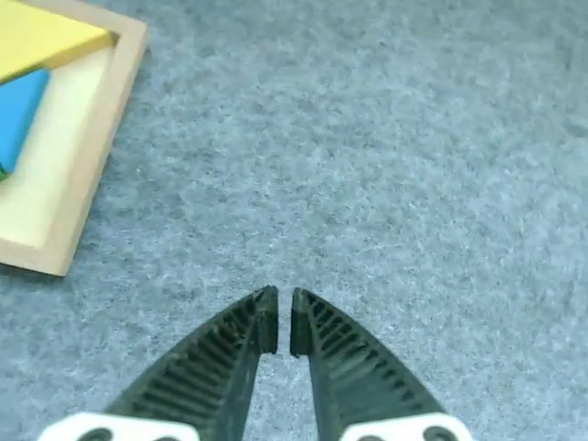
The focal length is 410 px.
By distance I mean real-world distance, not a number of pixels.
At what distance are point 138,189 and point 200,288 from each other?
55mm

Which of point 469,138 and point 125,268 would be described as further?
point 469,138

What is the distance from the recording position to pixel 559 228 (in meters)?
0.23

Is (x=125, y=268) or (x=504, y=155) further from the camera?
(x=504, y=155)

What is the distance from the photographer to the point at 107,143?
0.19 meters

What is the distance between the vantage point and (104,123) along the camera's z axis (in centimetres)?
18.8

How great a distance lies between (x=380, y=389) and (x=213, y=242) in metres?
0.13

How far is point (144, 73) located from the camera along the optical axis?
0.661 ft

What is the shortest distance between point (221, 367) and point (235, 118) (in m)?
0.14

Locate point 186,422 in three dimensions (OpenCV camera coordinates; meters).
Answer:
(-0.022, 0.037, 0.077)

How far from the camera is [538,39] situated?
24.1 centimetres

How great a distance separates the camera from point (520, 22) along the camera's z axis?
0.24 metres

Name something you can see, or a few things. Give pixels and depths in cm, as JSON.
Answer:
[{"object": "small light blue triangle", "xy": [16, 110], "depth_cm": 18.1}]

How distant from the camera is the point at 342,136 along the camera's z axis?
0.21 m

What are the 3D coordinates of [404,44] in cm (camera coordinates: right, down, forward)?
(5.3, -9.5, 22.5)

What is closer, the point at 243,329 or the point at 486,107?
the point at 243,329

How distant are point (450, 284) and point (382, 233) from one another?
44mm

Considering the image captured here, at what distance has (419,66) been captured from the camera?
0.23 m
